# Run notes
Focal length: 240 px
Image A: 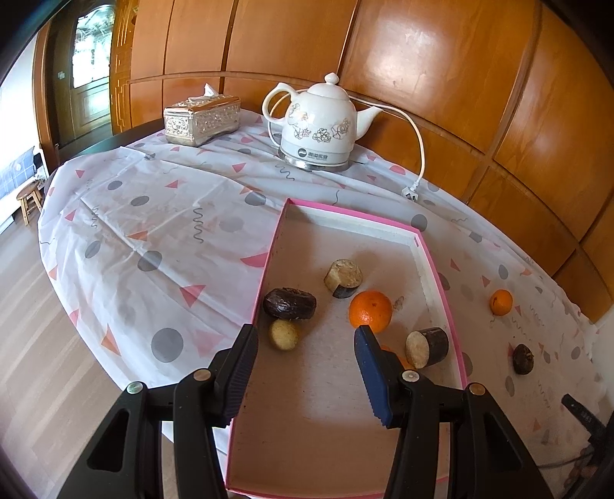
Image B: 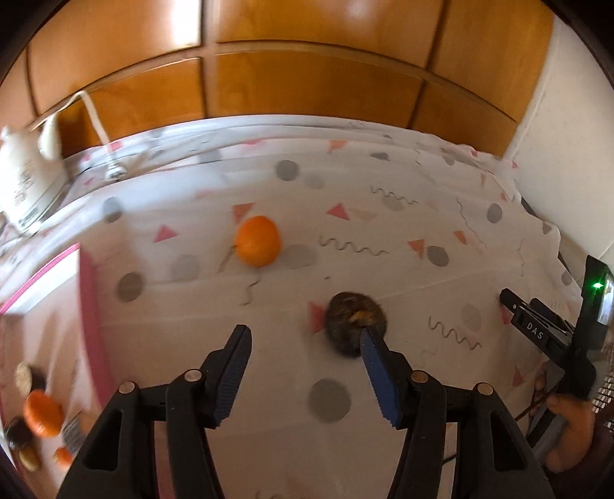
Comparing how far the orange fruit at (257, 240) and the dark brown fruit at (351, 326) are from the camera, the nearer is the dark brown fruit.
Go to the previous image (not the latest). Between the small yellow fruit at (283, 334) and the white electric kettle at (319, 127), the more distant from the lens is the white electric kettle.
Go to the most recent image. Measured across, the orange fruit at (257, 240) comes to 3.7 cm.
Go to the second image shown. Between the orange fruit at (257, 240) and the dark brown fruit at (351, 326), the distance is 9.3 cm.
